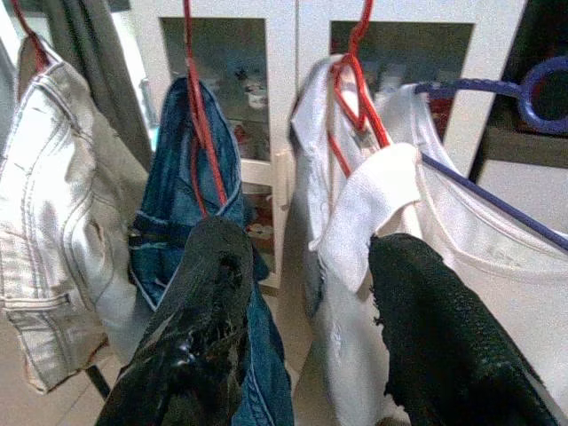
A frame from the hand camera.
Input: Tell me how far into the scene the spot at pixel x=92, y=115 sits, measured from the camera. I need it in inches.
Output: Roughly 15.9 inches from the viewpoint.
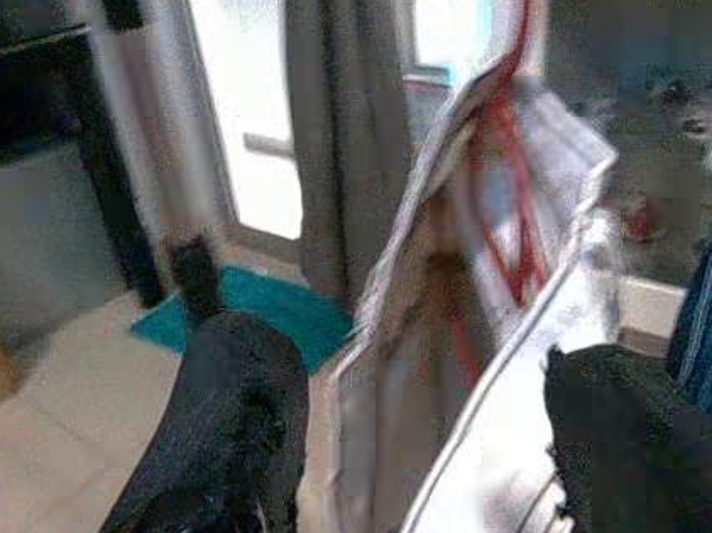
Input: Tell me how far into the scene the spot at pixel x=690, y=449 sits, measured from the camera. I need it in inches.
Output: Roughly 2.7 inches from the viewpoint.
